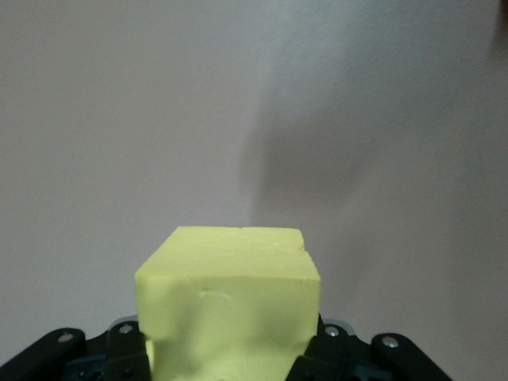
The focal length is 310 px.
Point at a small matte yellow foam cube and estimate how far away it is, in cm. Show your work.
Location: (228, 295)
Edges: (137, 304), (318, 304)
Apparent size = 318 − 137 = 181 px
Real size ≈ 6.2 cm
Depth = focal length × real size / apparent size = 310 × 6.2 / 181 = 10.6 cm
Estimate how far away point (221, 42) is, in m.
0.232
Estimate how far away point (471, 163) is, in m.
0.223
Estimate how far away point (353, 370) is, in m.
0.101
